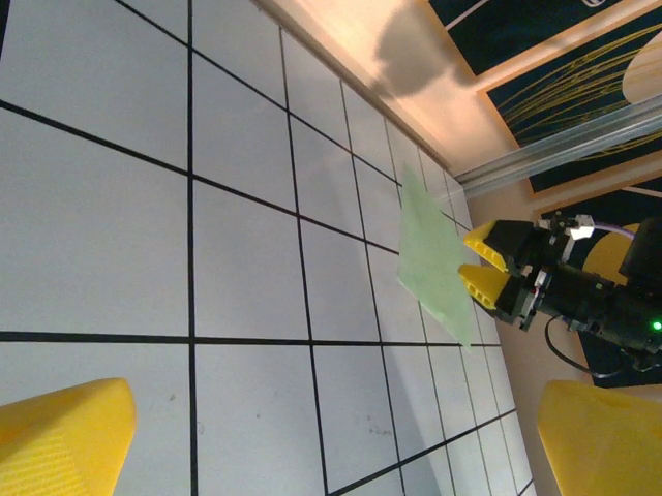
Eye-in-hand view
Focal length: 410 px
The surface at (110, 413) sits 3.3 in from the camera.
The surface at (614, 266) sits 26.1 in from the camera.
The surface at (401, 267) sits 17.9 in from the camera.
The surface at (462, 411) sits 18.8 in from the camera.
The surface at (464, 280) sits 19.5 in from the camera.
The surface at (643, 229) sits 15.6 in from the camera.
